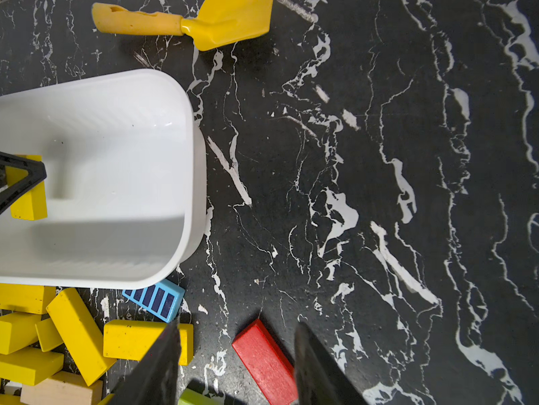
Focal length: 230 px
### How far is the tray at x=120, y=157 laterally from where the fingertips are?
That's 13 cm to the left.

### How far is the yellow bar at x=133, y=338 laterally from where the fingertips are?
That's 10 cm to the left.

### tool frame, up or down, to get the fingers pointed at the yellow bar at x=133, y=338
To aim directly at the yellow bar at x=133, y=338, the end effector must shift, in its own frame, down.

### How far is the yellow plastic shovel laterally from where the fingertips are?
That's 6 cm to the left.

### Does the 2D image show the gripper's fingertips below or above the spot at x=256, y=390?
The gripper's fingertips appear above the spot at x=256, y=390 in the 2D image.

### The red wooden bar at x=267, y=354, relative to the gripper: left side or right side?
Confirmed: right.

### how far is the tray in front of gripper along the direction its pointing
The tray: 19 cm.

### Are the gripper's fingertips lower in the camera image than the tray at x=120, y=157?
Yes.

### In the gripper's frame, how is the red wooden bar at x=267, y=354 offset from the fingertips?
Go 2 cm to the right, 10 cm down and 6 cm forward.

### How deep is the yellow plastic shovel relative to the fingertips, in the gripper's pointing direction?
24 cm along the approach axis.

